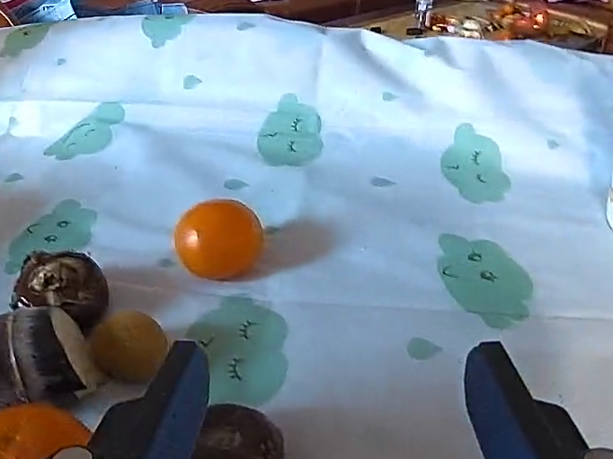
If the image is read out row by row starting from the top, is the smaller orange at 20,436 reached after the dull brown-green round fruit at 129,343? -> yes
If depth is the z coordinate along the optical axis, pointing away from the lens, is the depth of the bright orange at 219,233 higher than that of the smaller orange at 20,436? -> yes
From the camera's own point of view, is the dull brown-green round fruit at 129,343 toward its left or right? -> left
Printed on a clear overhead transparency and flipped over, which side of the smaller orange at 20,436 would the dull brown-green round fruit at 129,343 show up on, right or left? -> left
Excluding the object nearer the right edge of the view, which one remains, the bright orange at 219,233 or the smaller orange at 20,436? -> the smaller orange
